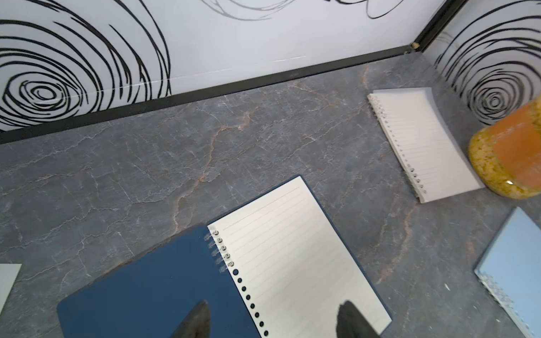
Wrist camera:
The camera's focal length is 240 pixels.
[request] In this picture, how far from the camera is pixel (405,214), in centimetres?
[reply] approx. 36.5 centimetres
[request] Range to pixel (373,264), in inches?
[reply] approx. 12.5 inches
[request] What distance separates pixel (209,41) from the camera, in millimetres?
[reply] approx. 347 millimetres
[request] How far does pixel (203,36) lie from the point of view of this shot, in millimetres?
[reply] approx. 337 millimetres
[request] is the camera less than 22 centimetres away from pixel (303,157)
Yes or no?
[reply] no
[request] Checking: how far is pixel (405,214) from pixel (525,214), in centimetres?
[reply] approx. 26.4 centimetres
